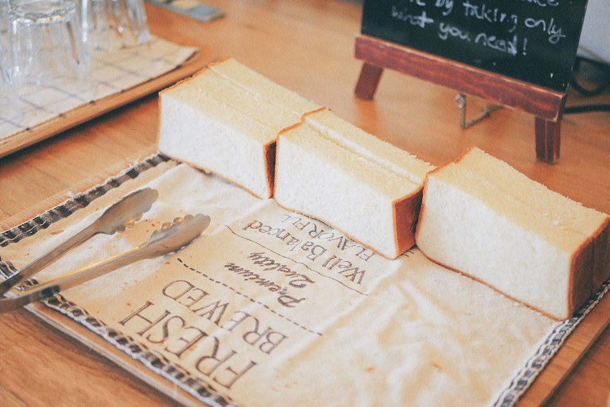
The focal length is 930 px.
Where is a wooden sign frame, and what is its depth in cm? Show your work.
Position in the image: (466, 85)
Edges: (357, 49), (560, 120)
Apparent span = sqrt((560 - 357)^2 + (120 - 49)^2) = 215 px
Physical span: about 17.1 cm
Depth = focal length * physical span / apparent span = 930 * 17.1 / 215 = 74.0 cm
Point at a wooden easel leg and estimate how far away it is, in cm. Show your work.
Position in the image: (547, 140)
Edges: (546, 120), (549, 163)
Apparent span = sqrt((549 - 546)^2 + (163 - 120)^2) = 43 px
Physical span: about 3.4 cm
Depth = focal length * physical span / apparent span = 930 * 3.4 / 43 = 73.5 cm
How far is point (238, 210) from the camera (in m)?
0.658
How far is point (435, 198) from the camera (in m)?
0.608
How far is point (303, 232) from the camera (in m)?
0.641
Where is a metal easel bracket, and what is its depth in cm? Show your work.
Position in the image: (476, 119)
Edges: (459, 110), (501, 108)
Apparent span = sqrt((501 - 459)^2 + (110 - 108)^2) = 42 px
Physical span: about 3.5 cm
Depth = focal length * physical span / apparent span = 930 * 3.5 / 42 = 77.5 cm
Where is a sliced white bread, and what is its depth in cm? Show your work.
Position in the image: (505, 235)
Edges: (426, 180), (591, 291)
Apparent span = sqrt((591 - 426)^2 + (291 - 180)^2) = 199 px
Physical span: about 12.7 cm
Depth = focal length * physical span / apparent span = 930 * 12.7 / 199 = 59.4 cm
